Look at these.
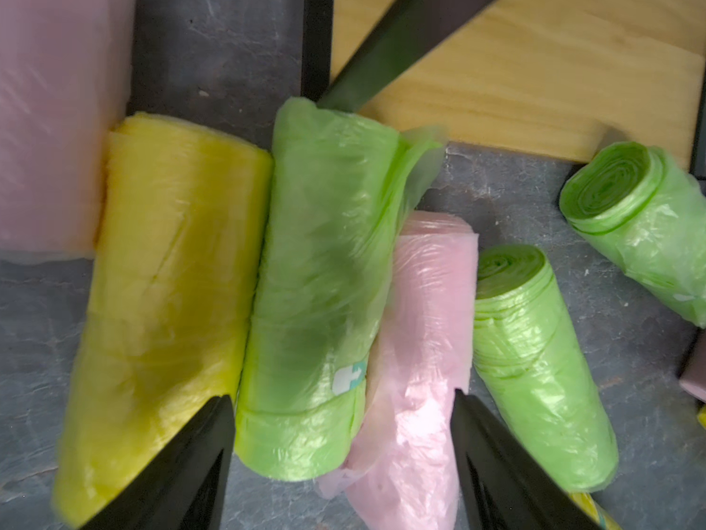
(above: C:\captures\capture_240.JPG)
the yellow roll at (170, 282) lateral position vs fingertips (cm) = left: 5.4
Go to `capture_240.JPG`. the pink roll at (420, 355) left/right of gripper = right
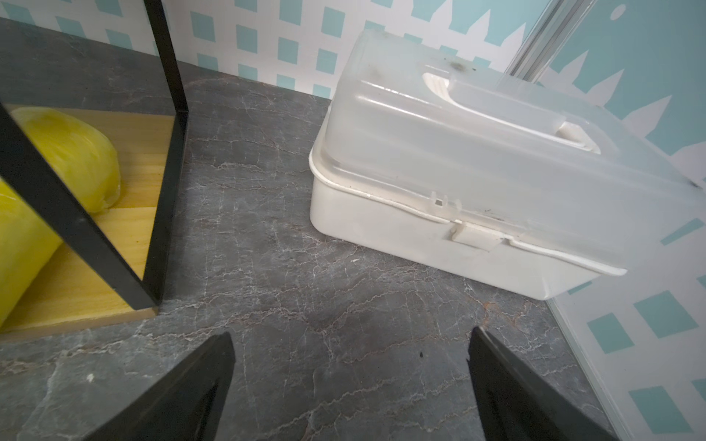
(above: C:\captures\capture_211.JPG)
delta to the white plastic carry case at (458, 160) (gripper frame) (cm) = right: 6.8, up: 4.6, forward: 9.0
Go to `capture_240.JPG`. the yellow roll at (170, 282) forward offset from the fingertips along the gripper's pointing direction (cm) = 2.3
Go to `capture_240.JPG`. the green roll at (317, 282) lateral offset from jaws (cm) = left: 0.7
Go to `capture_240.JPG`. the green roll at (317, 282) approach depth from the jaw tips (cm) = 3.3
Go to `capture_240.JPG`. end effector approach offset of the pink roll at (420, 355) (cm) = 3.7
